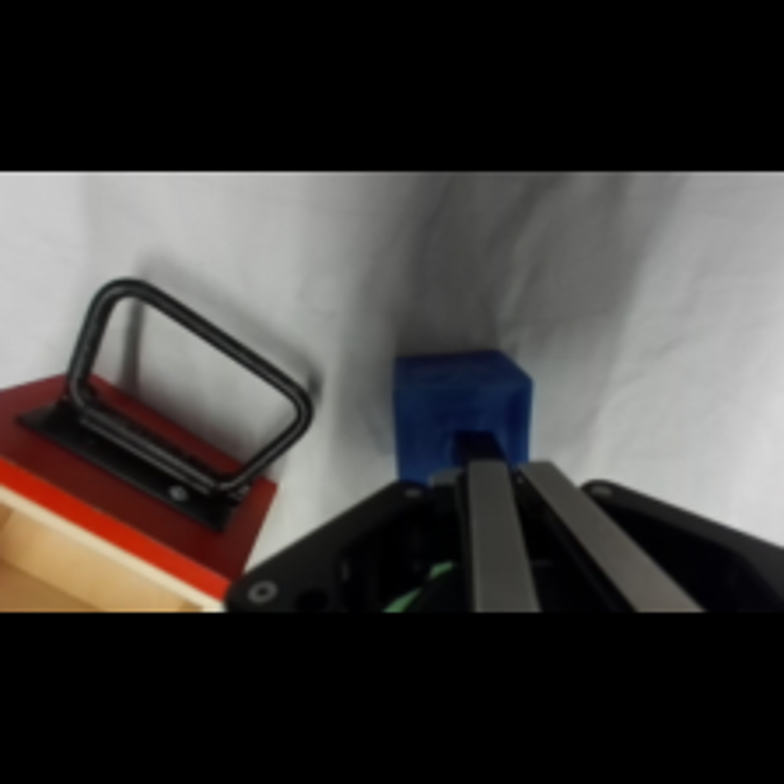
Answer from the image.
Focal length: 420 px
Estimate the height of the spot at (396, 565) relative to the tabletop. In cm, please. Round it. Its height is 12 cm.
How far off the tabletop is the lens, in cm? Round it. It's 21 cm up.
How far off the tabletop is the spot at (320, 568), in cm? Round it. It's 14 cm up.
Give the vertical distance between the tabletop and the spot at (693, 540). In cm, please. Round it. It's 14 cm up.
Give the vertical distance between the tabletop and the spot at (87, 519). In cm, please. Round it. Its height is 8 cm.
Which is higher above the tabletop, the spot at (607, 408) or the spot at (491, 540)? It's the spot at (491, 540).
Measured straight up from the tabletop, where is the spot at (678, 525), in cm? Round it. It's 13 cm up.
